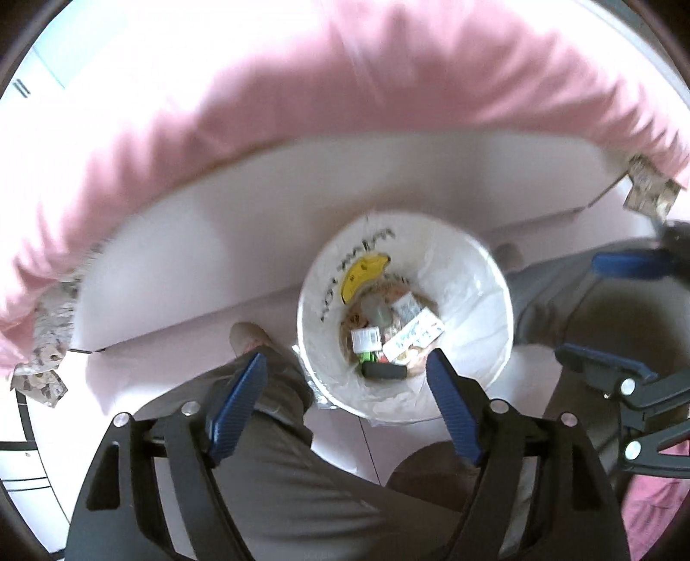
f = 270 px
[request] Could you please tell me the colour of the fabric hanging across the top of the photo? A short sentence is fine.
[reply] The fabric across the top is pink.
[request] Checking: how far is the long white printed packet at (413, 336) from my camera right now?
[reply] ~48.8 centimeters
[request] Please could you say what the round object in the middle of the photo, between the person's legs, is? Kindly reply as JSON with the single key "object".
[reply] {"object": "bin lined with a white plastic bag"}
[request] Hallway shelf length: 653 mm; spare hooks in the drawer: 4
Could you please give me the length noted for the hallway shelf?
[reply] 653 mm
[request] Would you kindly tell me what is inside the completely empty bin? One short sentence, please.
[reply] The bin isn't empty, as it holds several small items, including white printed packets and a dark object.
[request] Which lies at the greater depth: the small green scrap at (366, 357) or the white plastic bag at (475, 302)?
[reply] the small green scrap
[request] Now find how far the long white printed packet at (413, 336) is from the small green scrap at (366, 357).
[reply] ~10.0 centimeters
[request] Depth of the white panel at (259, 207) from the viewer?
[reply] ~25.7 centimeters
